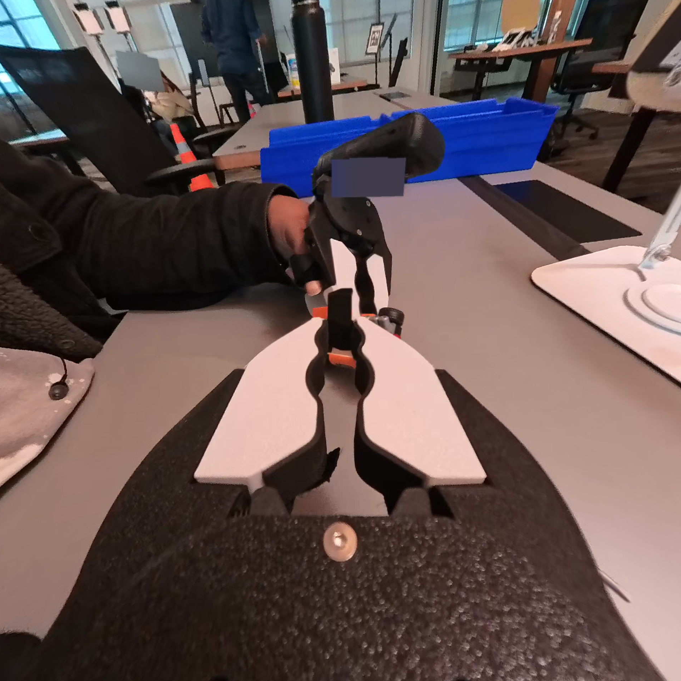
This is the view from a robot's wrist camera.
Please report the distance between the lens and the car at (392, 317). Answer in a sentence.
Relative to the camera, the car at (392, 317) sits at a depth of 21.9 centimeters.

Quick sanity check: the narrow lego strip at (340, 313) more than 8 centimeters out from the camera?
yes

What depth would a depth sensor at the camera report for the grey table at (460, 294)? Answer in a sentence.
From where the picture was taken, the grey table at (460, 294) is about 33.3 centimeters away.

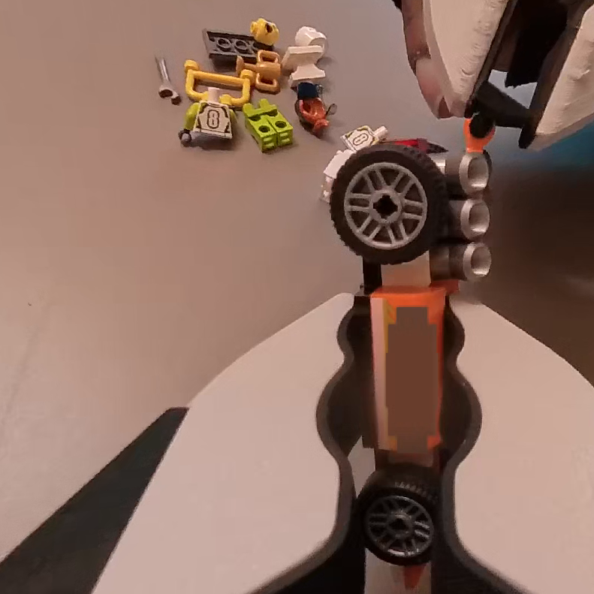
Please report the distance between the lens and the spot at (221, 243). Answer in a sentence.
Relative to the camera, the spot at (221, 243) sits at a depth of 25.1 centimeters.

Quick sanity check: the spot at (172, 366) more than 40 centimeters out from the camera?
no

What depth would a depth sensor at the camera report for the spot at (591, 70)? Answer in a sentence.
From where the picture was taken, the spot at (591, 70) is about 11.8 centimeters away.

